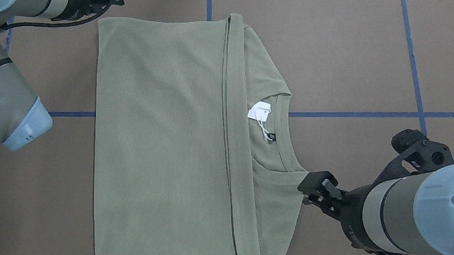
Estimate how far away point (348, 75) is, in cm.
93.5
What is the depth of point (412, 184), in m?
0.421
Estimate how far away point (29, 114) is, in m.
0.651
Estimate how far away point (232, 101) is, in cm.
89.5
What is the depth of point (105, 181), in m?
0.838
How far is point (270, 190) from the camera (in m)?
0.845
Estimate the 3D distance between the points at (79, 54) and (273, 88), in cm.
38.4
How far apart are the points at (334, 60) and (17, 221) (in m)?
0.658
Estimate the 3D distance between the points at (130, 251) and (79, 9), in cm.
38.8
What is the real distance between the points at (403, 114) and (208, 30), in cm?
40.7
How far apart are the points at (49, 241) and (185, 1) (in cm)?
54.7
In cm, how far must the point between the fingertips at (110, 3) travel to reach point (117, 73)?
12.5
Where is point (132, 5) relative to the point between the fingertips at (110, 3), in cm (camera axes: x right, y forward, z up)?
1.8, 12.0, 3.9
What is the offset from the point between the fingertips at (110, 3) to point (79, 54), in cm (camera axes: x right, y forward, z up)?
-7.8, 7.6, -7.3
